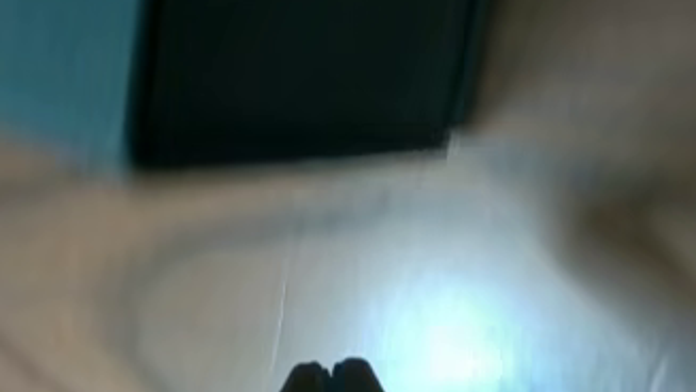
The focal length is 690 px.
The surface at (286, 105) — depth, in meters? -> 0.097
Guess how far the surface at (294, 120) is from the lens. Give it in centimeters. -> 10.0
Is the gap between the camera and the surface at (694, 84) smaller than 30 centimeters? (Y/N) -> Y.
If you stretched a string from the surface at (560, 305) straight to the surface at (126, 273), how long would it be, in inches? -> 4.5
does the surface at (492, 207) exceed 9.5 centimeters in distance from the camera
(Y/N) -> Y.
